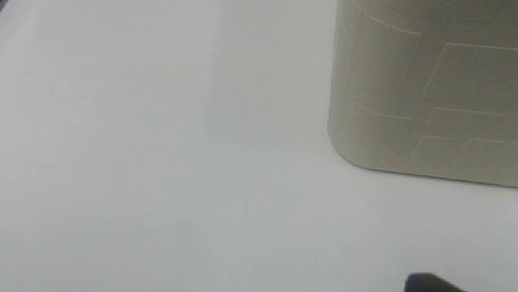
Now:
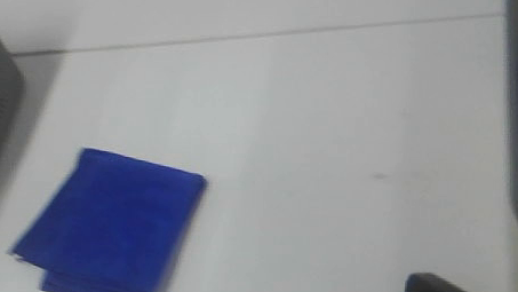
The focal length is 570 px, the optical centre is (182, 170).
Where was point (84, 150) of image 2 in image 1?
out of view
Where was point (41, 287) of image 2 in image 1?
out of view
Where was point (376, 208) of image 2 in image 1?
[202, 18]
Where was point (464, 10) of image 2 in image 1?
out of view
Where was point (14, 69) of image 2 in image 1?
out of view
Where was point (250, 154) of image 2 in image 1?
out of view
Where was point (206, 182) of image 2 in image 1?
out of view
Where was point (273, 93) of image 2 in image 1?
out of view
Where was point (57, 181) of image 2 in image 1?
out of view
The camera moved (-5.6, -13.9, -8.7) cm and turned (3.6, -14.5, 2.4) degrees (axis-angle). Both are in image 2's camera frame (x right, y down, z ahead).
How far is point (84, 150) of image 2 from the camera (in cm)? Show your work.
Same point in image 1: out of view, so can't triangulate
Estimated depth ≈ 71.4 cm
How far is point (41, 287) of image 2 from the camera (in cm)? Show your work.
Same point in image 1: out of view, so can't triangulate
Estimated depth ≈ 60.7 cm
